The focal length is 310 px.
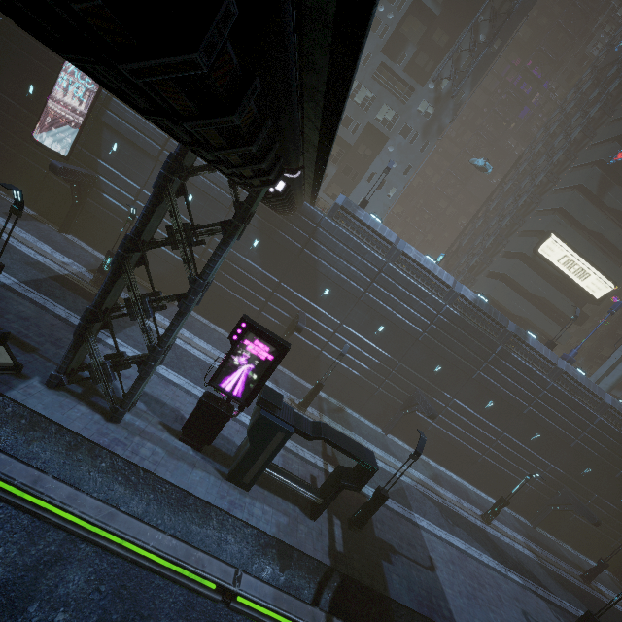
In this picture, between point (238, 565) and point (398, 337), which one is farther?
point (398, 337)

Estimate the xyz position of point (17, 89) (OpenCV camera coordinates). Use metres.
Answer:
(-19.95, -15.01, 21.11)

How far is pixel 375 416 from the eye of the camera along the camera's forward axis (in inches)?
1083

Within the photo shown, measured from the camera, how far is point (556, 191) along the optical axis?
37.7m

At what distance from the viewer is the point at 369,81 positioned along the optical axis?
33.6m

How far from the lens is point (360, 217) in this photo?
23797mm

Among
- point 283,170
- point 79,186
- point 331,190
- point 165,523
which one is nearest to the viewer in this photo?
point 283,170

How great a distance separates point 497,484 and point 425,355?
15355 mm

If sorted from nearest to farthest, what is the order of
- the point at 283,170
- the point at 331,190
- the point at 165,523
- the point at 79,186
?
the point at 283,170, the point at 165,523, the point at 79,186, the point at 331,190

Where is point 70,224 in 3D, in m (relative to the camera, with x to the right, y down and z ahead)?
(-17.60, -6.36, 22.75)

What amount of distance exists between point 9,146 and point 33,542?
26213 mm

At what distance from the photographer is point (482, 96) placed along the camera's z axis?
185 ft

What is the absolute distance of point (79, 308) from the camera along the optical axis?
54.3ft

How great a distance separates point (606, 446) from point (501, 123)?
55.7 m

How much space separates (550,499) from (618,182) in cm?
3478

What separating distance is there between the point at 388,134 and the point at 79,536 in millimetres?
40016

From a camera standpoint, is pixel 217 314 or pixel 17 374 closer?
pixel 17 374

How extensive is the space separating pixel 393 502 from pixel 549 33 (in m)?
76.7

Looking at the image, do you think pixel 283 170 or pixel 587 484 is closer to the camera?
pixel 283 170

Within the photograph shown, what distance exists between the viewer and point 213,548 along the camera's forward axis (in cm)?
1113

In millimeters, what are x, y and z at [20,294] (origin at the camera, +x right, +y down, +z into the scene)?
(-13817, -764, 14812)

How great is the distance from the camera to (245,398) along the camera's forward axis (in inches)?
509

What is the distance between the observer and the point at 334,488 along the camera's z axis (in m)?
13.6
